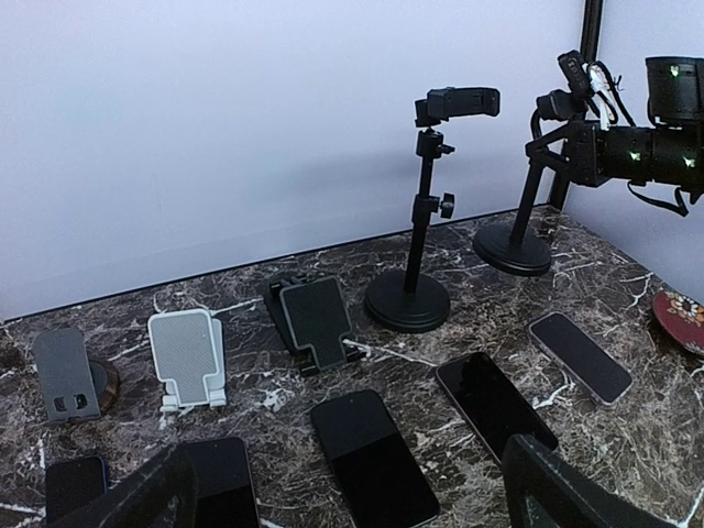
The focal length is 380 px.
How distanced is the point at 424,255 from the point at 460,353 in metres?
0.208

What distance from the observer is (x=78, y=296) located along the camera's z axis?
48.9 centimetres

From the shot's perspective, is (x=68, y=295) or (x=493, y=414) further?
(x=68, y=295)

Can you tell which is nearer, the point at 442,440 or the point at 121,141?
the point at 442,440

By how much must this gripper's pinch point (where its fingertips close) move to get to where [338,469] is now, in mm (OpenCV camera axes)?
(-7, 122, 202)

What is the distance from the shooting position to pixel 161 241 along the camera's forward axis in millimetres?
509

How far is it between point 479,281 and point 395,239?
162mm

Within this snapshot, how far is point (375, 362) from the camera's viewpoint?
1.338 ft

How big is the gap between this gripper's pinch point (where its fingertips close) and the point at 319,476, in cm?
24.0

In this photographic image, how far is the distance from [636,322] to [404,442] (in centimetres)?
41.7

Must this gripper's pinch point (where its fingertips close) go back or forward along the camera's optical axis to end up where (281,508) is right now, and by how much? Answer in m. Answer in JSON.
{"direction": "forward", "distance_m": 0.174}

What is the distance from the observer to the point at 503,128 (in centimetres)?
65.4

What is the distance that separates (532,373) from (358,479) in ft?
0.777

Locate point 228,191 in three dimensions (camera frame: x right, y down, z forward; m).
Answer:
(-0.164, -0.105, 0.516)

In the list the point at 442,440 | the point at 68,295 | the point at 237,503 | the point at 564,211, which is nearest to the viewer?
the point at 237,503

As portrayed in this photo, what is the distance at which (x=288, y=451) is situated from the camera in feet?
1.031

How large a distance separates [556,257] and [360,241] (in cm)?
34.8

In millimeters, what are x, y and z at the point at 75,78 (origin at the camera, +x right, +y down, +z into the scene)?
(-332, -231, 345)

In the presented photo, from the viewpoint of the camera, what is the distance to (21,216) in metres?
0.392

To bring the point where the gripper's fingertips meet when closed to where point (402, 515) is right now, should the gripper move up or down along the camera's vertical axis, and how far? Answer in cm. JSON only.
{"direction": "down", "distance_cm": 14.9}

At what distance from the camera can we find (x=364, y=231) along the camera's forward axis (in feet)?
2.132

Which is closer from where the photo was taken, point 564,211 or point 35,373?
point 35,373

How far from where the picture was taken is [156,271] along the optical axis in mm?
528

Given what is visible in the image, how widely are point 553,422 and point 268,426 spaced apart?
292 mm

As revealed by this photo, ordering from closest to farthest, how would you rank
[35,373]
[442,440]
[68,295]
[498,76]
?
[442,440], [35,373], [68,295], [498,76]

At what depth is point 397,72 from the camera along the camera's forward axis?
51.9 cm

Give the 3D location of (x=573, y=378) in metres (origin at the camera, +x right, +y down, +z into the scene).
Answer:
(0.271, 0.133, 0.373)
